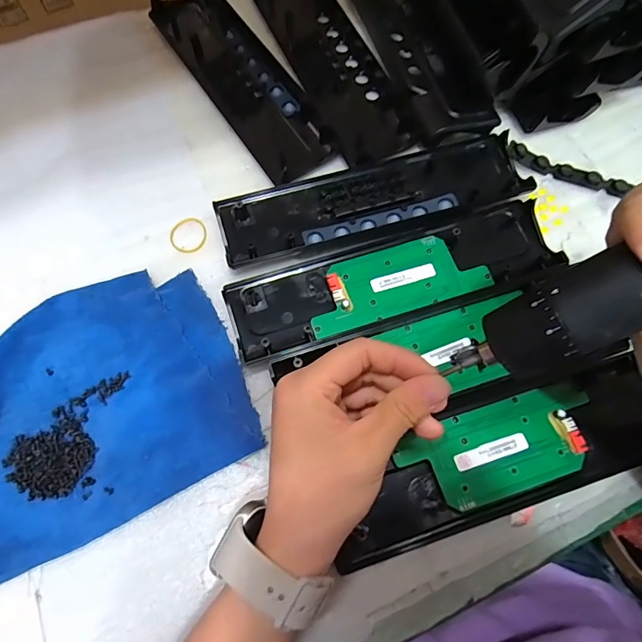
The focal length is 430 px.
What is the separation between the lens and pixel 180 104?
0.388 m

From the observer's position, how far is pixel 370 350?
0.742ft

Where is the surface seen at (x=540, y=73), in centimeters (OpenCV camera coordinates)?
(17.9, -20.2, 35.5)

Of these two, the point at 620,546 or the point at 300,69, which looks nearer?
the point at 300,69

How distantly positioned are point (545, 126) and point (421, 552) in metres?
0.357

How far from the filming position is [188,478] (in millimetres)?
278

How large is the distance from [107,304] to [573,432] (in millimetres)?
328

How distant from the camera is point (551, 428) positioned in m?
0.289

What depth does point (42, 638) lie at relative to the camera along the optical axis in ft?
0.830

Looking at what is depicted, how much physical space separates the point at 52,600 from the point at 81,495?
0.060m

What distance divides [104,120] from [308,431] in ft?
1.129

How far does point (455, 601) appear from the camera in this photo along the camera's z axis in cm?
26.9

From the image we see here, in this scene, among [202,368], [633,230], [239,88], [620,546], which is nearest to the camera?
[633,230]

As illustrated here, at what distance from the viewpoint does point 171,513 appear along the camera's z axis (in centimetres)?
27.8

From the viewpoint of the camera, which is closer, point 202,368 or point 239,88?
point 202,368

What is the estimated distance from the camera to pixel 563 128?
0.385 m

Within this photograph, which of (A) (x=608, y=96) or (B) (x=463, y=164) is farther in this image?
(A) (x=608, y=96)

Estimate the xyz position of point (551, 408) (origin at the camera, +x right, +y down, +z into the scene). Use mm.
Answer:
(153, 58, 293)

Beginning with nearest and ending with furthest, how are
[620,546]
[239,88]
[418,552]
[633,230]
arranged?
[633,230] → [418,552] → [239,88] → [620,546]

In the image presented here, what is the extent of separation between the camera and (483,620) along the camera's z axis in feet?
1.095

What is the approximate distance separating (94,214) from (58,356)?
0.393ft

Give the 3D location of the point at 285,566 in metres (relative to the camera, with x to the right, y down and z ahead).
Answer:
(-0.016, 0.112, 0.199)

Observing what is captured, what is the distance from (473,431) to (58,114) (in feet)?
1.425
